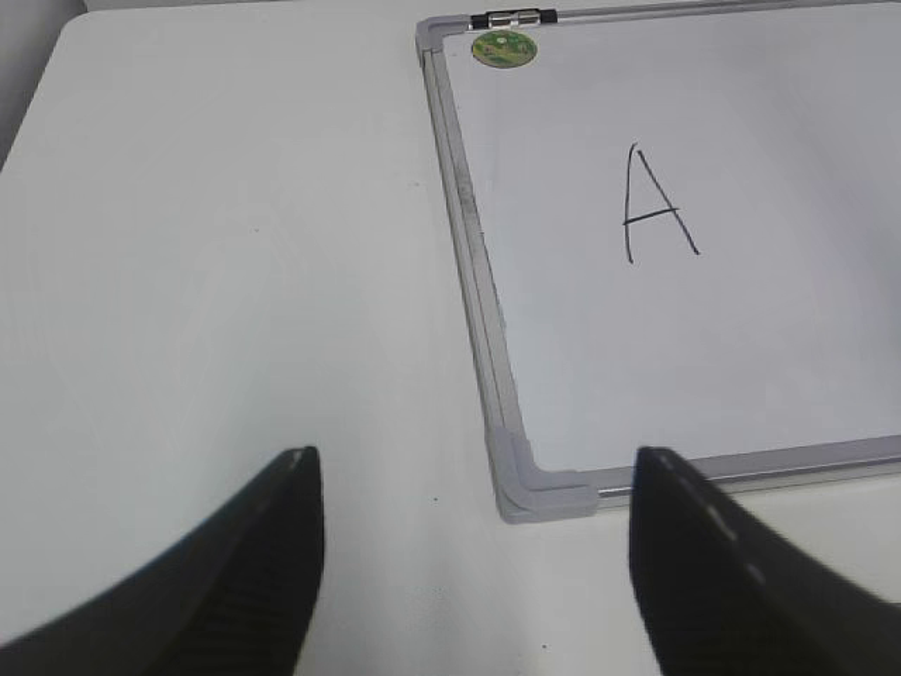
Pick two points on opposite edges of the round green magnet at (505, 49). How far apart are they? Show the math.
Real span ≈ 4.8 cm
Edges: (472, 49), (537, 49)
Apparent span = 537 - 472 = 65 px
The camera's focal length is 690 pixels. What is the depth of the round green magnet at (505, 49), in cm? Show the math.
Depth = focal length × real span / apparent span = 690 × 4.8 / 65 = 51.0 cm
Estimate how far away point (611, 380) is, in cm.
35.2
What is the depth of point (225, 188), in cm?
43.2
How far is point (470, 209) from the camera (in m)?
0.422
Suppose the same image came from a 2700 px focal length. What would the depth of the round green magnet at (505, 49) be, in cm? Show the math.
Depth = focal length × real span / apparent span = 2700 × 4.8 / 65 = 199.4 cm
